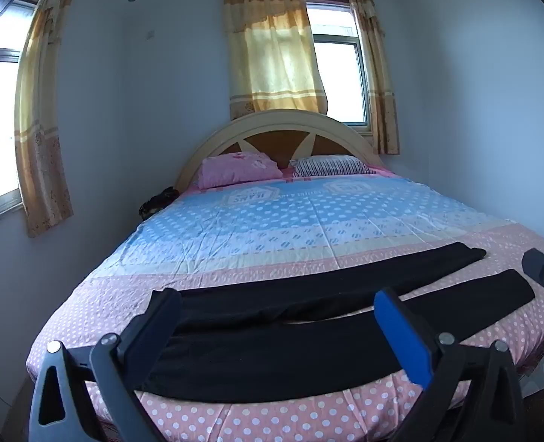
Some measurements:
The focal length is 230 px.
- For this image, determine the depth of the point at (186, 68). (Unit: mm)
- 1692 millimeters
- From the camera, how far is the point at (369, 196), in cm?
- 105.1 centimeters
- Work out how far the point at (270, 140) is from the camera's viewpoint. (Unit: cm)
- 191.0 centimeters
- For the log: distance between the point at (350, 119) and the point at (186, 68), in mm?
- 1638 millimeters
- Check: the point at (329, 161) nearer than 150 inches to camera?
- yep
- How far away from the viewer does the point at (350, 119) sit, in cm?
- 199.9 centimeters
